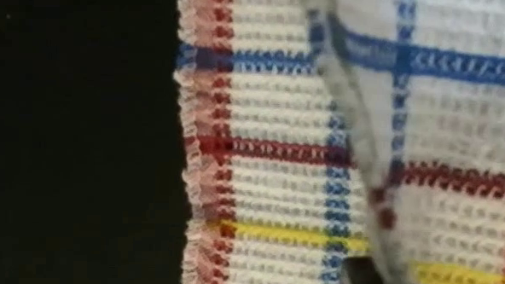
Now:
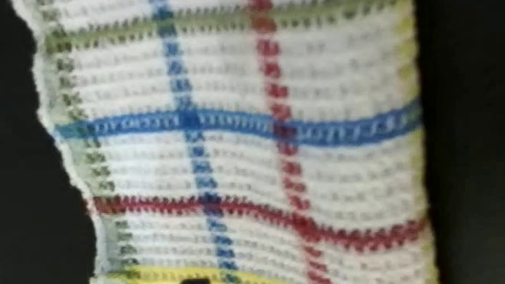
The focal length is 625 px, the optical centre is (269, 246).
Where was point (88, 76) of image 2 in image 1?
out of view
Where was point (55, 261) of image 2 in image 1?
[109, 222]
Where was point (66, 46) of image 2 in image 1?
out of view
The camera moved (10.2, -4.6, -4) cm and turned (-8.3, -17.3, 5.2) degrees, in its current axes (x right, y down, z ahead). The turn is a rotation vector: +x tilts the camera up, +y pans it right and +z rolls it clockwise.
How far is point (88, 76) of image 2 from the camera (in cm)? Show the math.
In image 1: out of view, so can't triangulate
Estimated depth: about 21.0 cm
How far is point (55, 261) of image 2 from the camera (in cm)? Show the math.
In image 1: (109, 222)
Lens distortion: small
Corrected for the turn = (109, 222) rotated by (8.3, 17.3, -5.2) degrees = (295, 138)
Disparity in x = 295 - 55 = 240 px
Pixels from centre = 295 - 269 = 26 px
Depth = (focal length * move right - pixels from centre * move ahead) / disparity = (625 * 10.2 - 26 * (-4)) / 240 = (6375 - (-104)) / 240 = 6479 / 240 = 27.0 cm
